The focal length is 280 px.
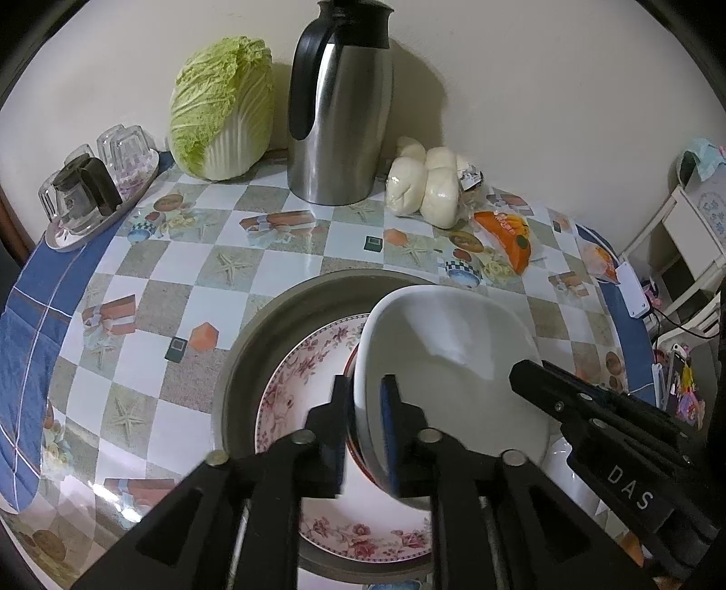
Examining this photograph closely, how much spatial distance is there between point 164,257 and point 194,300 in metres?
0.085

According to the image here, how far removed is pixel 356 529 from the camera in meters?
0.148

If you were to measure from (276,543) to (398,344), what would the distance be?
0.113m

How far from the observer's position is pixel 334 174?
315 mm

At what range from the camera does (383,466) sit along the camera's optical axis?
0.089 meters

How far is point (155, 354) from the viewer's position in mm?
215

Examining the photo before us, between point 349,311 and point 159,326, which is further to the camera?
point 159,326

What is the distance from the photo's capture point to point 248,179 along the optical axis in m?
0.357

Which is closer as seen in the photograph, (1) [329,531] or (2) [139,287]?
(1) [329,531]

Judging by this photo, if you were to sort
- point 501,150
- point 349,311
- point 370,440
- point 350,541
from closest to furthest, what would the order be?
1. point 370,440
2. point 350,541
3. point 349,311
4. point 501,150

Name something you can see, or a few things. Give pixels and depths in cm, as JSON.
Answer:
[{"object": "steel basin", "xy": [254, 344], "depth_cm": 17.4}, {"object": "white bowl", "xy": [453, 363], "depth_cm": 16.4}, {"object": "floral plate", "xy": [308, 386], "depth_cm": 19.1}]

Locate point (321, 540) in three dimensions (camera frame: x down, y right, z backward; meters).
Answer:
(0.140, -0.025, -0.127)

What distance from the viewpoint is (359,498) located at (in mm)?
163

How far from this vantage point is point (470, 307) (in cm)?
14.2

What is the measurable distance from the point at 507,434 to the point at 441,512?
0.353 ft

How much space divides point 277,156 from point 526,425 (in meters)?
0.480

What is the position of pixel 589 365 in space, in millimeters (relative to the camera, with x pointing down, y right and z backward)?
(74, 318, -287)

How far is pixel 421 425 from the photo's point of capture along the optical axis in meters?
0.085
